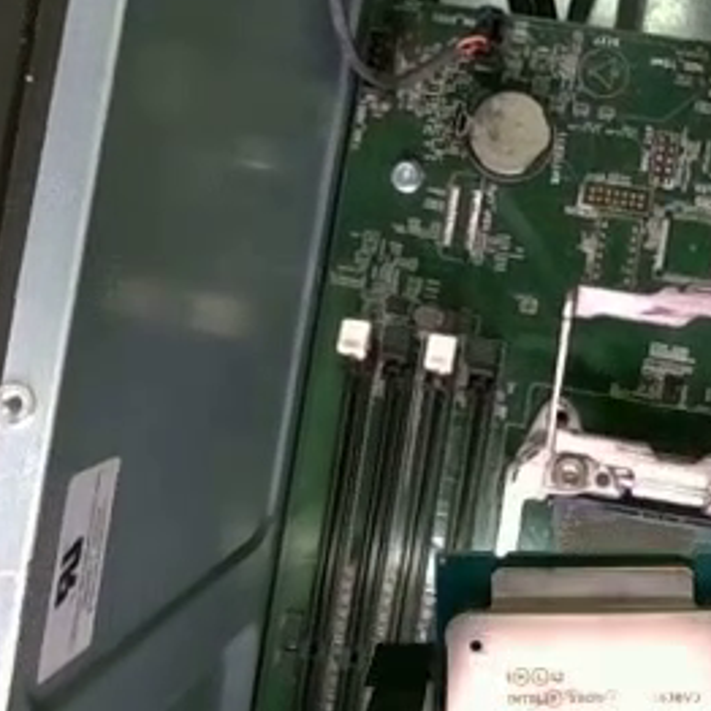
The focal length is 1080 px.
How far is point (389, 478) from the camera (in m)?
0.26
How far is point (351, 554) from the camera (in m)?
0.26
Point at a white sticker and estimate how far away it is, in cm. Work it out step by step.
Pixel: (74, 584)
Endpoints: (62, 666), (93, 468)
Apparent size = √((93 - 62)² + (666 - 468)²) = 200 px
True size ≈ 3.0 cm
Distance = focal length × true size / apparent size = 1080 × 3.0 / 200 = 16.2 cm
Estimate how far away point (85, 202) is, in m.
0.12
